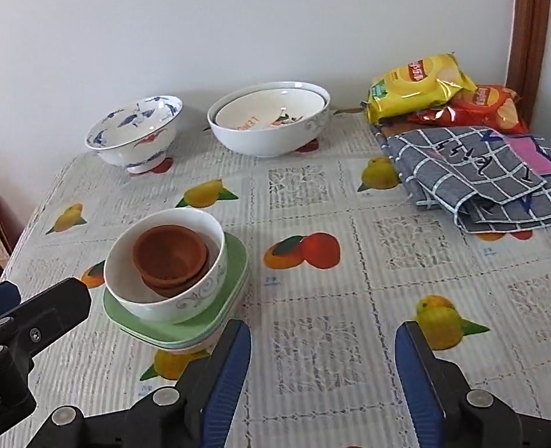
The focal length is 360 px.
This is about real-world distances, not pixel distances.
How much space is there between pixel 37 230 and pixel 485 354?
2.137ft

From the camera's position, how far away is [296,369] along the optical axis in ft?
0.95

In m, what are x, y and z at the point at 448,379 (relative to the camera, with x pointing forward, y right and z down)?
(0.078, 0.044, 0.040)

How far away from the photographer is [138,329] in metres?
0.29

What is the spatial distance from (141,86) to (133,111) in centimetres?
5.2

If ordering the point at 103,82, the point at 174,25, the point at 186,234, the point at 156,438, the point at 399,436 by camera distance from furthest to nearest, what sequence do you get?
the point at 103,82 → the point at 174,25 → the point at 186,234 → the point at 399,436 → the point at 156,438

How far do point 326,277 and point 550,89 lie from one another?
61.3 centimetres

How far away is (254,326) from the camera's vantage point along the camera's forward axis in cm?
33.1

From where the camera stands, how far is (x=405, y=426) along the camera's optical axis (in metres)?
0.24

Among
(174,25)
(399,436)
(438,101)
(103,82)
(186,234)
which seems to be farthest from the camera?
(103,82)

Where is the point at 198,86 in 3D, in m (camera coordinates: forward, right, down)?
(0.633, -0.150, -0.259)

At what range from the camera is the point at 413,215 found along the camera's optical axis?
405mm

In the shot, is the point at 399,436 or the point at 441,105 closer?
the point at 399,436

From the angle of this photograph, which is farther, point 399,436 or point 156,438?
point 399,436

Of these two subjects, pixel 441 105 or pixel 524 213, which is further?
pixel 441 105

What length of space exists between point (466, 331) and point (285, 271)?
7.59 inches

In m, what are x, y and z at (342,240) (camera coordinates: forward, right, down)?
(0.395, 0.075, 0.018)

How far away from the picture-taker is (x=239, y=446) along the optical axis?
245 millimetres

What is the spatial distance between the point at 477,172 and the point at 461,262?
14.1 cm

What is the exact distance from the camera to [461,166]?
42.0 centimetres

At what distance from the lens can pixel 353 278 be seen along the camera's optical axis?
0.36m

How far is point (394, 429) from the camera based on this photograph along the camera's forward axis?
236 mm

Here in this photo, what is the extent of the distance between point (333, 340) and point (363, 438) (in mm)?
94
